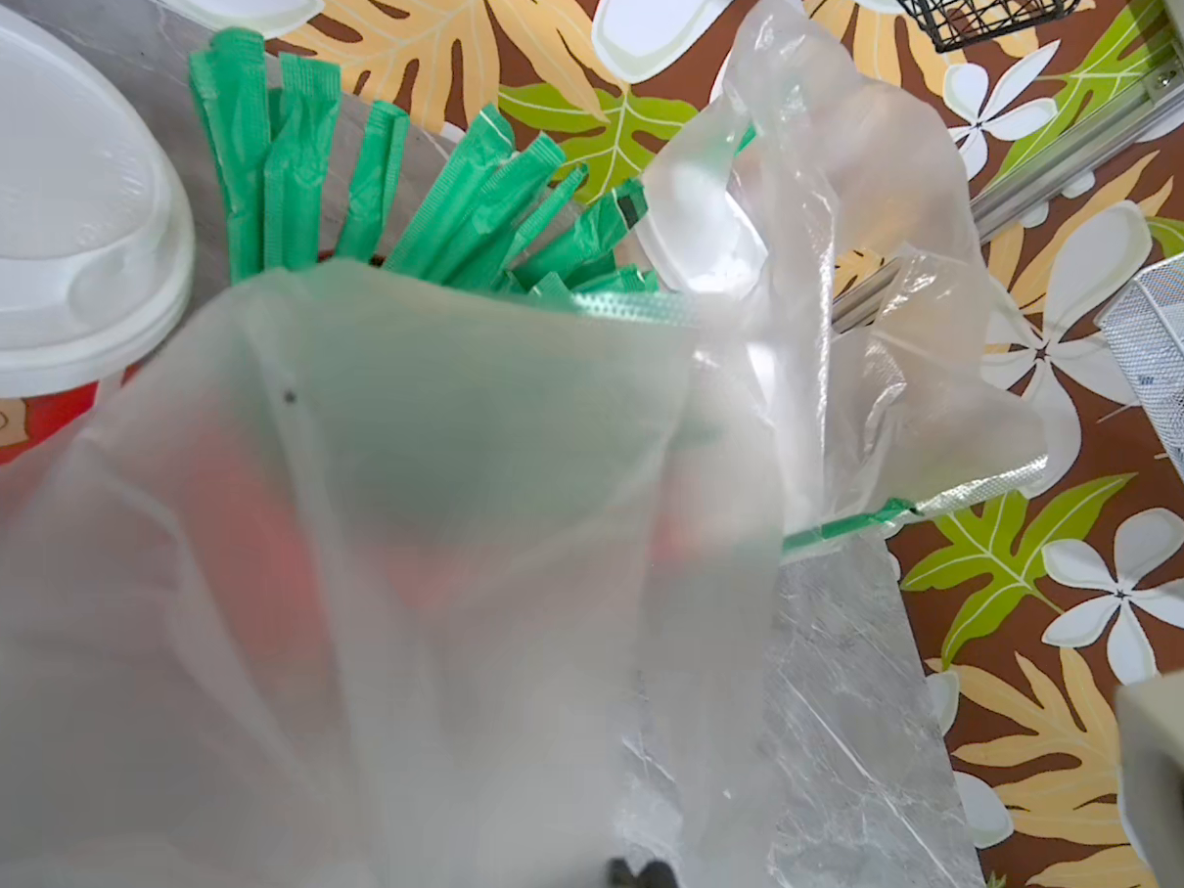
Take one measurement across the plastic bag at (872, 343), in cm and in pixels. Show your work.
True span ~ 17.7 cm
Edges: (729, 59), (955, 506)
Span in pixels = sqrt((955 - 729)**2 + (506 - 59)**2) = 501 px
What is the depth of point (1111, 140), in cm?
61.4
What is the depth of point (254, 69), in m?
0.144
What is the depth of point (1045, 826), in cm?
62.7
